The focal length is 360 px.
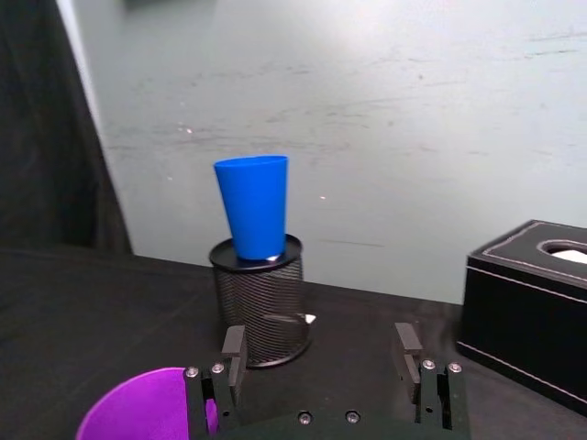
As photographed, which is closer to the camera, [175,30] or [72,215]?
[175,30]

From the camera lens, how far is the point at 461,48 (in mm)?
542

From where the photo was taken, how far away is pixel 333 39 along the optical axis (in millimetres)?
623

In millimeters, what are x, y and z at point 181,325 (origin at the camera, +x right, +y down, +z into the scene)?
(-121, 115, 392)

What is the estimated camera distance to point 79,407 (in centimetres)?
28.7

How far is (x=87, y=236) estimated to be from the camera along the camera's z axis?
95.0cm

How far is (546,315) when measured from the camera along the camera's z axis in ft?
0.835

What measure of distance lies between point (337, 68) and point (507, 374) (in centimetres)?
53.3

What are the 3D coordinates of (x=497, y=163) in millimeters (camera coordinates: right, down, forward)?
(325, -91, 569)

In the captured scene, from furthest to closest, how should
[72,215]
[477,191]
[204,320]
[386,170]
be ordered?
[72,215] → [386,170] → [477,191] → [204,320]

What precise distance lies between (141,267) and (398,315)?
38.9 cm

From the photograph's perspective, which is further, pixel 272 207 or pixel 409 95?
pixel 409 95

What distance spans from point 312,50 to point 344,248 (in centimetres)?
38.3

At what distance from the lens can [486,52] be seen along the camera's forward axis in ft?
1.739

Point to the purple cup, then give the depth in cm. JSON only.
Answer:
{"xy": [142, 408], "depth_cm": 19.3}

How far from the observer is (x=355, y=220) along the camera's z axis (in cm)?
71.2

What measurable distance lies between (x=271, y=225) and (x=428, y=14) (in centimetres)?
46.4

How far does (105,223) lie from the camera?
0.993 meters
